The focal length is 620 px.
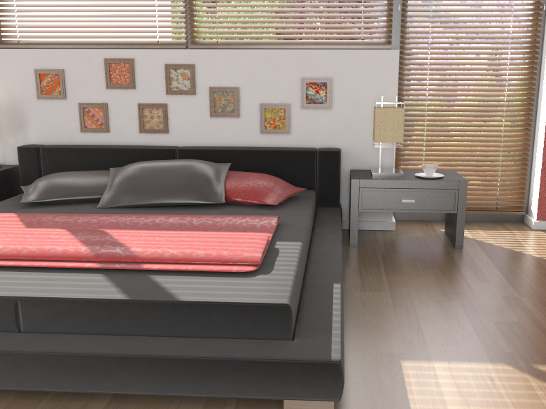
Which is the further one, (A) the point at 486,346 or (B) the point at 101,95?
(B) the point at 101,95

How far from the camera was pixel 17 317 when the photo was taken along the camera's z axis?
6.96ft

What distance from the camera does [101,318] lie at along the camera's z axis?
2085 mm

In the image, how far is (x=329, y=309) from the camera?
90.4 inches

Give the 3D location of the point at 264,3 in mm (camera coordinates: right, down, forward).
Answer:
(-53, -1387, 4330)

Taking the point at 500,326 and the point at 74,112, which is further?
the point at 74,112

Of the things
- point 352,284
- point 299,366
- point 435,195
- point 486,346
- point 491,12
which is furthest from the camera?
point 491,12

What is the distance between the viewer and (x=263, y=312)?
6.64 feet

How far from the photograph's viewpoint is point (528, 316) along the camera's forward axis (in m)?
2.69

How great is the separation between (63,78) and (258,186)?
1.67 metres

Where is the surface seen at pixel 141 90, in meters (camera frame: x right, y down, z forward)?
(-0.88, -0.77, 4.24)

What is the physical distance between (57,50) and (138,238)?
2.15 metres

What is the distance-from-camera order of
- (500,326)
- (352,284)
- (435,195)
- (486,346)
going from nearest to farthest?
(486,346) < (500,326) < (352,284) < (435,195)

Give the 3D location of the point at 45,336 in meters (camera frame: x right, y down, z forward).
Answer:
(-0.75, 0.44, 2.08)

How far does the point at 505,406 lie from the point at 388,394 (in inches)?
14.6

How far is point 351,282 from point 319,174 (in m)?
1.06

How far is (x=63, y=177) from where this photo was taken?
146 inches

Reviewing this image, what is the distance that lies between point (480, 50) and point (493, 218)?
120cm

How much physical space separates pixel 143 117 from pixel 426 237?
6.79ft

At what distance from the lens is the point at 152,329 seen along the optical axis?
208 cm

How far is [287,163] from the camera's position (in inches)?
159

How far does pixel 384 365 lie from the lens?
2.25 m

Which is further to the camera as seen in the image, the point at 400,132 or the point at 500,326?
the point at 400,132
